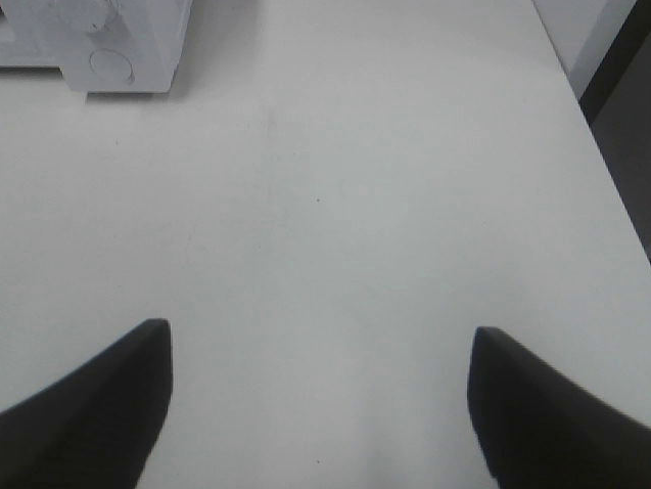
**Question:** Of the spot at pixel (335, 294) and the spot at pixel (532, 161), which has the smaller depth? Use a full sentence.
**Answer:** In the depth comparison of the spot at pixel (335, 294) and the spot at pixel (532, 161), the closer one is the spot at pixel (335, 294).

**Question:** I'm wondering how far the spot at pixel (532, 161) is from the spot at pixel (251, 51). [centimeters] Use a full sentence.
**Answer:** distance from the spot at pixel (251, 51) to the spot at pixel (532, 161) is roughly 30.2 centimetres

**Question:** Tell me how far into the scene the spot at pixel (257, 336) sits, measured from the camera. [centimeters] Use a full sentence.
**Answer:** From the viewpoint of this photo, the spot at pixel (257, 336) is 36.3 centimetres away.

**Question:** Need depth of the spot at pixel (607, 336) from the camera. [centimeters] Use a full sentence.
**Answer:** The distance from the camera to the spot at pixel (607, 336) is 37.1 centimetres.

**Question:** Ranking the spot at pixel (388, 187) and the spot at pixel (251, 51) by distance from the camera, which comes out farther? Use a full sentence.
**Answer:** Between the spot at pixel (388, 187) and the spot at pixel (251, 51), the object deeper in the scene is the spot at pixel (251, 51).

